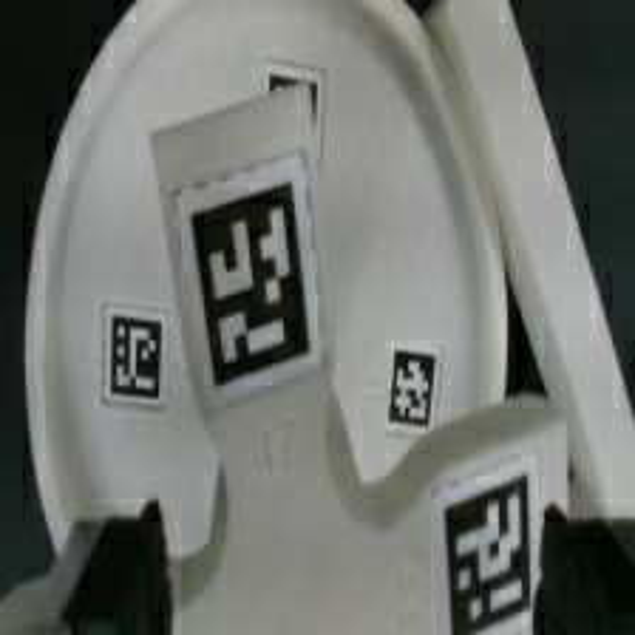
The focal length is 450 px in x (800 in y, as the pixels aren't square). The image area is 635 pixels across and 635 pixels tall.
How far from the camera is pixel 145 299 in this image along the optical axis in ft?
0.64

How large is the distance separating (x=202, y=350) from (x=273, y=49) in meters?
0.12

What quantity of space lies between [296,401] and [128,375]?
133 millimetres

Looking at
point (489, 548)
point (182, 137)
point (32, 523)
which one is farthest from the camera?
point (32, 523)

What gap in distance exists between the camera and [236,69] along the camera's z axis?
18.4 cm

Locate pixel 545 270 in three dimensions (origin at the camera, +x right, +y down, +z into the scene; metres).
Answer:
(0.092, -0.010, 0.184)

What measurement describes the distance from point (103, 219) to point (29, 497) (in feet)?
0.27

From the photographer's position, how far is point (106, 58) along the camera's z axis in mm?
166

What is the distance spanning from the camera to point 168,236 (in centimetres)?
8.3

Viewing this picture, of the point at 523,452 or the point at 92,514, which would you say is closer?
the point at 523,452

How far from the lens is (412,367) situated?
0.21m

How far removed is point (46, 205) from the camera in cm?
17.4

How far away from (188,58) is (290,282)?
11.7 cm

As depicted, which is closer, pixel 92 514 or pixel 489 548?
pixel 489 548

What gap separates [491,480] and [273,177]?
0.198ft

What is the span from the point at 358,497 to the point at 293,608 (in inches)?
0.77

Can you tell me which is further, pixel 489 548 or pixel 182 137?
pixel 489 548

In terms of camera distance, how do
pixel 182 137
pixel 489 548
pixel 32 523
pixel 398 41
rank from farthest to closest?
pixel 32 523 → pixel 398 41 → pixel 489 548 → pixel 182 137

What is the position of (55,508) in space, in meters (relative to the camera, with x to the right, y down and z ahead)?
(-0.112, 0.046, 0.188)

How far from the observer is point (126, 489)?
7.99 inches

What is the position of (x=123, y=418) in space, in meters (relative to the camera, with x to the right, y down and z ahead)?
(-0.088, 0.026, 0.200)

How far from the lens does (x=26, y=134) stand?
0.18 metres

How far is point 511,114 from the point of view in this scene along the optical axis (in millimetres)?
173
